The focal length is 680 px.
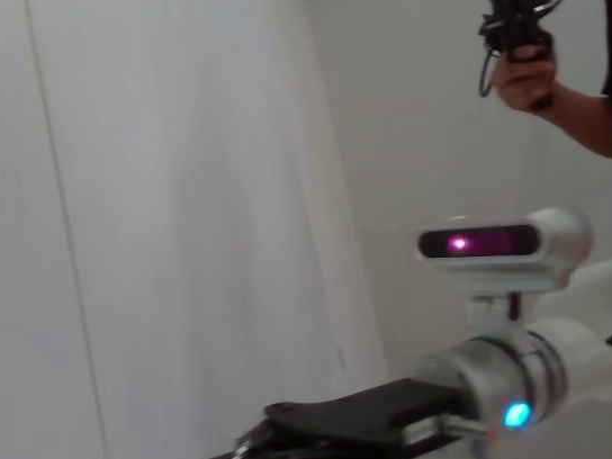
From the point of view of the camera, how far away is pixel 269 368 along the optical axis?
0.968 meters

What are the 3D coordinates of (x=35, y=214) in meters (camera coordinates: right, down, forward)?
(-0.234, -0.013, 0.588)

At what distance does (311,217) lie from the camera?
4.276 ft

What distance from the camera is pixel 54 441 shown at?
0.551 metres

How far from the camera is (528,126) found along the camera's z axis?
1.508 meters

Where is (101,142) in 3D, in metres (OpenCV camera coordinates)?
(-0.212, -0.091, 0.705)

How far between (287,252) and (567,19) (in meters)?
0.847

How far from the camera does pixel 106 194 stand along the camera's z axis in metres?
0.693

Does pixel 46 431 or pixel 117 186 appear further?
pixel 117 186

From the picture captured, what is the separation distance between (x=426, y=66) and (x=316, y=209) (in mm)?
470

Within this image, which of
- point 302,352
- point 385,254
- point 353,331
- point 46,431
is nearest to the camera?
point 46,431

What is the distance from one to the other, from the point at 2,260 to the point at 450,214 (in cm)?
116.4

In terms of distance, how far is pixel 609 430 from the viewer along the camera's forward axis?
4.687 ft

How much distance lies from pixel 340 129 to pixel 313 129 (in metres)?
0.194

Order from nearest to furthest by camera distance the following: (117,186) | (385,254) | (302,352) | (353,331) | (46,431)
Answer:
(46,431)
(117,186)
(302,352)
(353,331)
(385,254)

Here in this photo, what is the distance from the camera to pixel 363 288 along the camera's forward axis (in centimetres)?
154.6

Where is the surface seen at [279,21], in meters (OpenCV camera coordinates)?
(-0.055, -0.428, 1.407)

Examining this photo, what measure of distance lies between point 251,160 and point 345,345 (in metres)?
0.442

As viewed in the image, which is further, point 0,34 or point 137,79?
point 137,79

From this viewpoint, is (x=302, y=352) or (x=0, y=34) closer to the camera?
(x=0, y=34)

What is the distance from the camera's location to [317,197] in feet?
4.525

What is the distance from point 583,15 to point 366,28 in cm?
46.5

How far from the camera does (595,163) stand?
147.4cm
